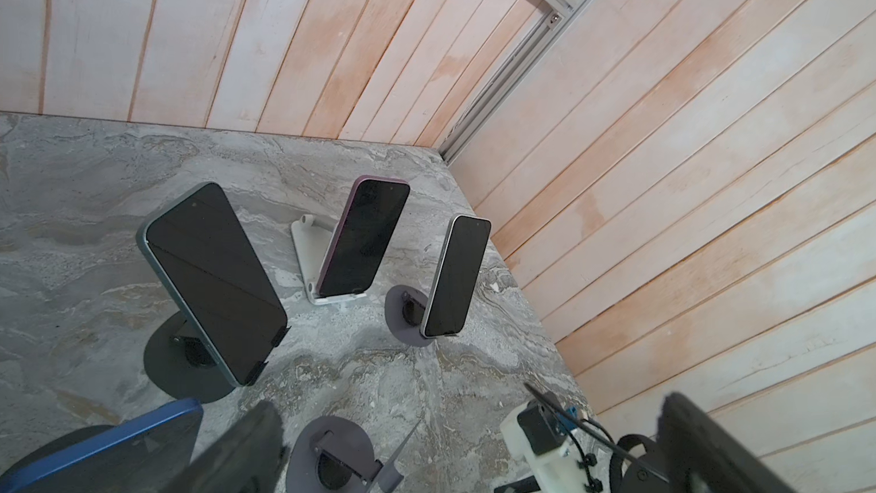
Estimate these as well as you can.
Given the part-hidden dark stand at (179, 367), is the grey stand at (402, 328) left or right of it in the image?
right
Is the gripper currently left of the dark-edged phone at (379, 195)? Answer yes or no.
no
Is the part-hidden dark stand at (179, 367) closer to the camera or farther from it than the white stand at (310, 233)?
closer
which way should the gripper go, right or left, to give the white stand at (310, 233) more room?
right
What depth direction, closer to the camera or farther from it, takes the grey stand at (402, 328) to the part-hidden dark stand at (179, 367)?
closer
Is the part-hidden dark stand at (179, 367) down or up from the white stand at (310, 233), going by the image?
down
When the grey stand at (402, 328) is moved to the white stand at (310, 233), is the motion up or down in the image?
up
